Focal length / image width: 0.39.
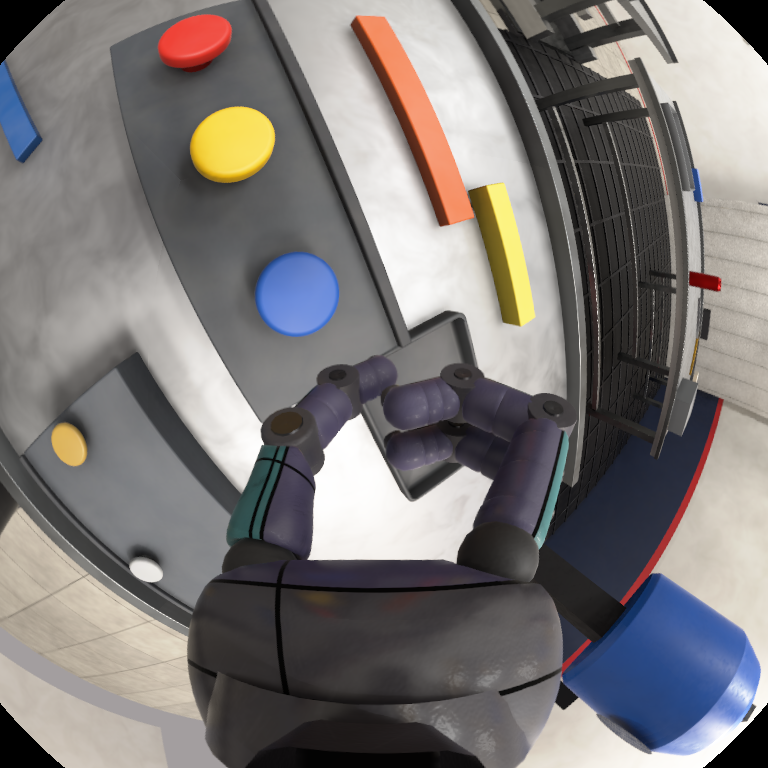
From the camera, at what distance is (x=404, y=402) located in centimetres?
6.4

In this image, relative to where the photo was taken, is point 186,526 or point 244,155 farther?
point 186,526

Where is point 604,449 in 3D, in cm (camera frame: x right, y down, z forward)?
(249.3, 74.1, 271.4)

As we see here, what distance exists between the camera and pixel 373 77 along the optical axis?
18.2cm

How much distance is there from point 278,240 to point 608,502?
407.4cm

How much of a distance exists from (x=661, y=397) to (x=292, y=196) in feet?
18.734

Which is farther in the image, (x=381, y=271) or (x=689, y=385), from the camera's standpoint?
(x=689, y=385)

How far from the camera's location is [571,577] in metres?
1.383

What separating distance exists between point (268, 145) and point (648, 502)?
4253 mm

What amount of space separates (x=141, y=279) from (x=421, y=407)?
0.235 m

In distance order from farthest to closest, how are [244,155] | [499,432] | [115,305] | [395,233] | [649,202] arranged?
[649,202] → [395,233] → [115,305] → [244,155] → [499,432]

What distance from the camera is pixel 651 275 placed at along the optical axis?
7.307ft

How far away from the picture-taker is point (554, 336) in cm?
39.6

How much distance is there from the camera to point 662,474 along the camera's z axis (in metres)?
2.562

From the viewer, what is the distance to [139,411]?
0.150m

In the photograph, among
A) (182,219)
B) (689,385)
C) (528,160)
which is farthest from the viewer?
(689,385)

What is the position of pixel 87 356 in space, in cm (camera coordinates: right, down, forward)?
(-24.1, -2.2, 15.9)

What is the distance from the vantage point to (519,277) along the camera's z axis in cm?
29.0

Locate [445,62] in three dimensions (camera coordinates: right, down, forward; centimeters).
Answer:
(7.0, -36.8, 19.7)

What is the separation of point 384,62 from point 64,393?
412 mm

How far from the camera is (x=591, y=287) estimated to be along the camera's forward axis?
1412 mm

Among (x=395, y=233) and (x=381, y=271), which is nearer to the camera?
(x=381, y=271)

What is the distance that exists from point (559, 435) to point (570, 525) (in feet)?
12.517
